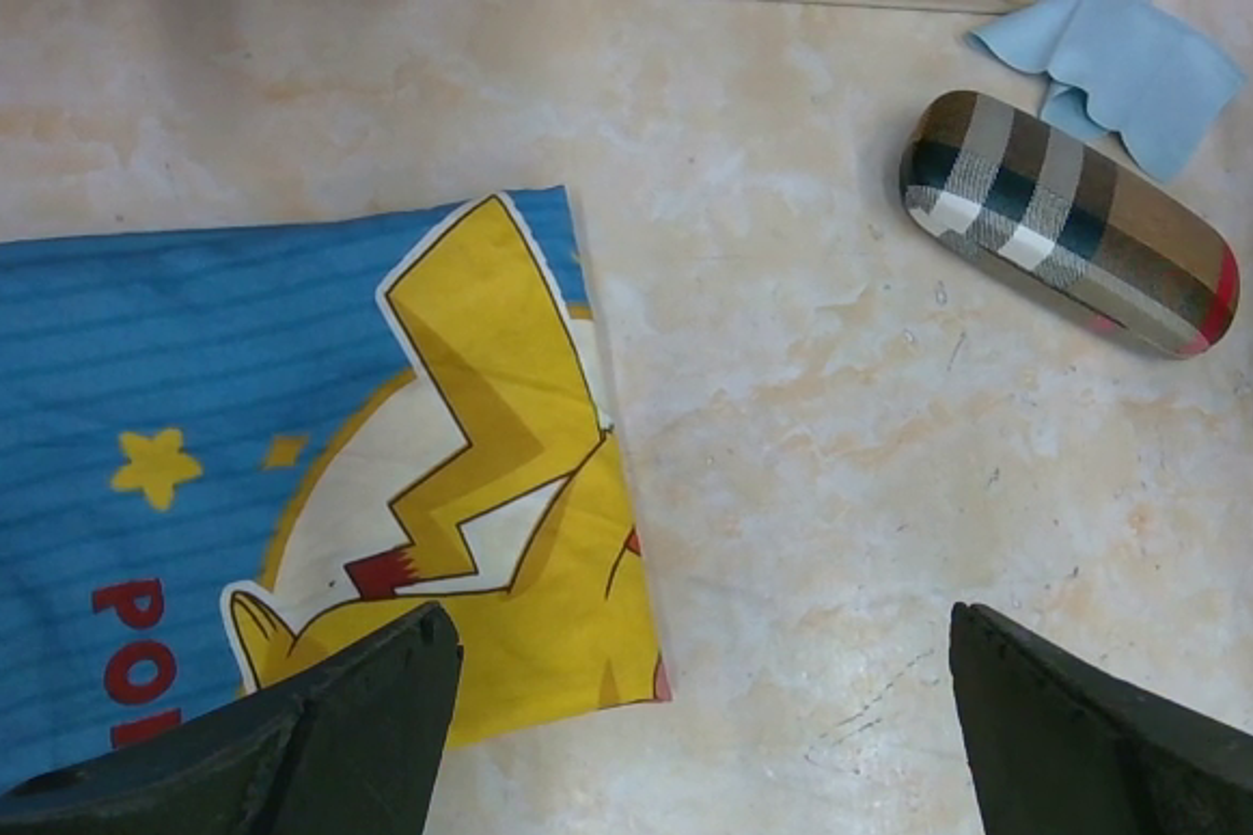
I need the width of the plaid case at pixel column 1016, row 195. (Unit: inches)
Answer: 2.4 inches
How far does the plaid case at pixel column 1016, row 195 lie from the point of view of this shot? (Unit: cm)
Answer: 32.7 centimetres
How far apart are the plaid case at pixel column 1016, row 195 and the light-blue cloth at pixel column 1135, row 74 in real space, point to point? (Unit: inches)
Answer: 4.8 inches
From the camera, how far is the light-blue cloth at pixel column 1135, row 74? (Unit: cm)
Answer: 38.2 centimetres
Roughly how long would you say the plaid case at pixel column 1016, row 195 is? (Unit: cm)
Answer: 15.4 centimetres
